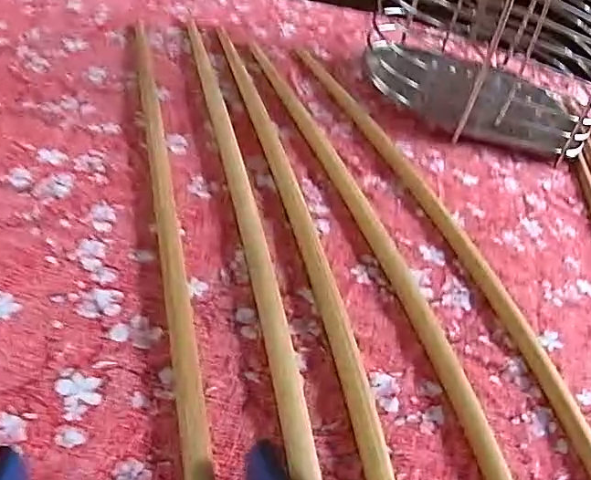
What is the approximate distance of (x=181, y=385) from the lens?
0.134 m

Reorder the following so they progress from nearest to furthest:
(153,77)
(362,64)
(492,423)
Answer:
(492,423)
(153,77)
(362,64)

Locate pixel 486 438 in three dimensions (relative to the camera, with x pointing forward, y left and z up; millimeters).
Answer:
(146, -56, -52)

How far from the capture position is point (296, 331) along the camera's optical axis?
161 millimetres

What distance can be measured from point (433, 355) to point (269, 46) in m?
0.199

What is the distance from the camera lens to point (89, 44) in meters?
0.261

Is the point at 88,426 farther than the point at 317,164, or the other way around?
the point at 317,164

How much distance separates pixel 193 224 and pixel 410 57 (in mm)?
183

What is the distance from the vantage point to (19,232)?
16.0cm

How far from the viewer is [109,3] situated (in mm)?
304

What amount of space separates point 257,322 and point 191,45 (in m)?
0.174

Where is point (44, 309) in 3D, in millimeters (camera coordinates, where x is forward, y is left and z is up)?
(142, 68, -18)

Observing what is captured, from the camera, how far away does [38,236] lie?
161 millimetres

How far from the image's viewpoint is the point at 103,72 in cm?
24.2

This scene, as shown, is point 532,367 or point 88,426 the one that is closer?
point 88,426

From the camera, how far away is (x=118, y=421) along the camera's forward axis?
0.125m

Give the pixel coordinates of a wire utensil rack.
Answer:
[511,43]

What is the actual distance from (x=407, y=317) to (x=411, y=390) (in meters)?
0.027
